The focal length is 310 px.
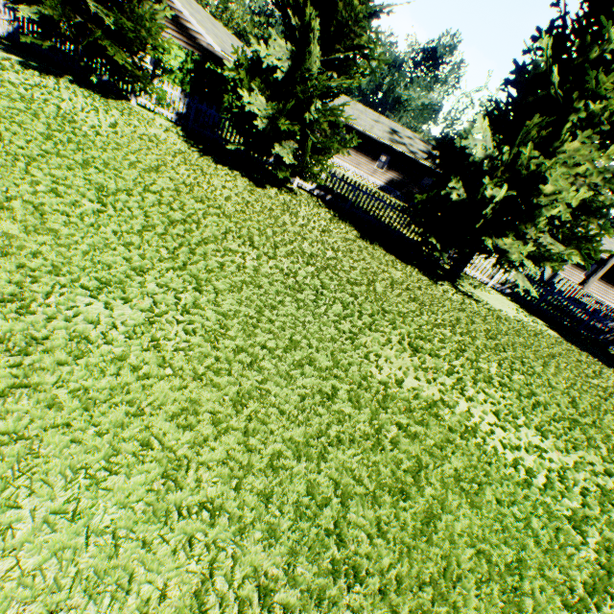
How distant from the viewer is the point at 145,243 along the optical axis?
173 inches

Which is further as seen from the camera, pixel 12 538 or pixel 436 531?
pixel 436 531

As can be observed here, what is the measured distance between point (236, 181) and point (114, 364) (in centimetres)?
804

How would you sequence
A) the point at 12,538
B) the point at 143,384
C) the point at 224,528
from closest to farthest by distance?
the point at 12,538, the point at 224,528, the point at 143,384

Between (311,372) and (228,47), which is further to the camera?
(228,47)

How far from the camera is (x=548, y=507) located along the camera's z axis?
357 centimetres

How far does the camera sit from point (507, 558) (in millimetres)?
2768

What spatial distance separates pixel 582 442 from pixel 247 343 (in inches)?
240

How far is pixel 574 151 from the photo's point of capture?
26.1ft

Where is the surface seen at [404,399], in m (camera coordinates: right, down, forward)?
(1.29, 1.23, 4.07)

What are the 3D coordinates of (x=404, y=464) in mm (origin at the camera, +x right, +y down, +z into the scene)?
(971, 1574, 3062)

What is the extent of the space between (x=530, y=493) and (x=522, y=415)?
6.41 ft

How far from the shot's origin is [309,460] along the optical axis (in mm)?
2670

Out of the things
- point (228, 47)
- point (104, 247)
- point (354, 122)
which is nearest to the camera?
point (104, 247)

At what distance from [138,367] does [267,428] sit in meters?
1.24

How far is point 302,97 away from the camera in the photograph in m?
8.98

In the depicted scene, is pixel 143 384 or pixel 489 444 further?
pixel 489 444

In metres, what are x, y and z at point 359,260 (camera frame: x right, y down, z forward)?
(1.41, -1.26, 8.30)

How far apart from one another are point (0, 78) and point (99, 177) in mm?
5530

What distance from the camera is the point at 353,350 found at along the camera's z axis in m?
4.50

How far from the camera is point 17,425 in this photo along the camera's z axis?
2008 millimetres

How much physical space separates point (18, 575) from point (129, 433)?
824 millimetres

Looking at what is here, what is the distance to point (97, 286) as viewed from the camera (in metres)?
3.24
